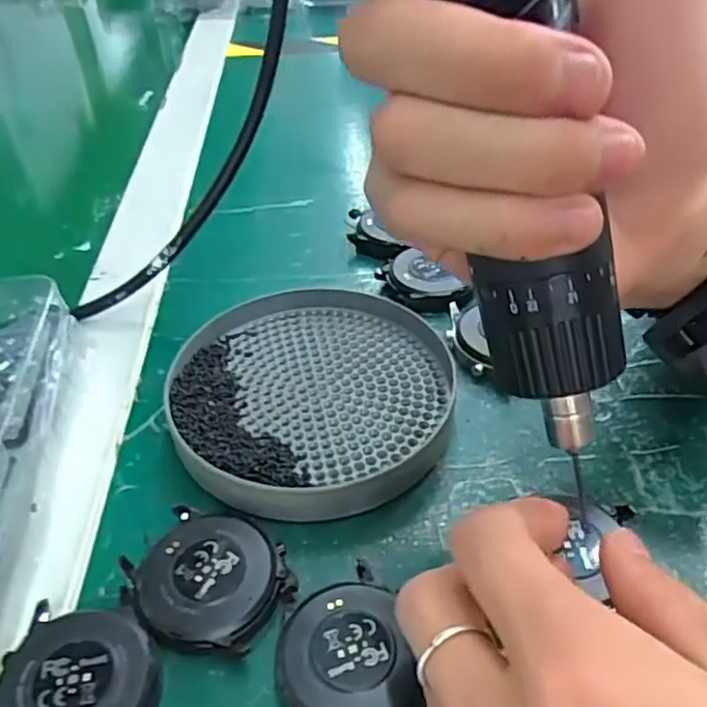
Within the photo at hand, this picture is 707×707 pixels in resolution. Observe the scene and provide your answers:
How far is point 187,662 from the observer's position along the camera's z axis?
0.206 meters

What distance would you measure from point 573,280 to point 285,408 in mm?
146

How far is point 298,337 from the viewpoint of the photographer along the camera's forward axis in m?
0.305

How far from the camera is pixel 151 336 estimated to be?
12.58 inches

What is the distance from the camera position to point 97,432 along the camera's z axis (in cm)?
27.2

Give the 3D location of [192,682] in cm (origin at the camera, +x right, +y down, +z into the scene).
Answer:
(-4.8, 9.8, 20.2)

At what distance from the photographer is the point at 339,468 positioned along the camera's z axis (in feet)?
0.822

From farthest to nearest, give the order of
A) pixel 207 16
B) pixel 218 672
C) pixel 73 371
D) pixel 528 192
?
pixel 207 16 > pixel 73 371 > pixel 218 672 > pixel 528 192

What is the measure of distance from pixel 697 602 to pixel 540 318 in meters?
0.078

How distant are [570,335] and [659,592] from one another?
6.8 cm

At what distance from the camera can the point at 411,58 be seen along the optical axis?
0.454 feet

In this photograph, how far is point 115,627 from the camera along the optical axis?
205 millimetres

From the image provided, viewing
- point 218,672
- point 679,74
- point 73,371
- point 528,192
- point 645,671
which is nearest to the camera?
point 645,671

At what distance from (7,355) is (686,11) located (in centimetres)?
27.0

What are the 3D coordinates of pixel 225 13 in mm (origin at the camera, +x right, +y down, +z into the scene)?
(-130, -345, 691)

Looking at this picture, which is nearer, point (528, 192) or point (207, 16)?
point (528, 192)

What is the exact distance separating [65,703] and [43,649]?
19mm

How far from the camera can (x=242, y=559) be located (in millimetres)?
220

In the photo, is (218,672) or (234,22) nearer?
(218,672)

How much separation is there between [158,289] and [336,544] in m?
0.170

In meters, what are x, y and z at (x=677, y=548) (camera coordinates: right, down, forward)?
(0.110, 0.066, 0.230)

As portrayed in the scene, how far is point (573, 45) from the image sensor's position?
0.441ft

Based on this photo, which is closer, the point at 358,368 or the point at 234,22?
the point at 358,368
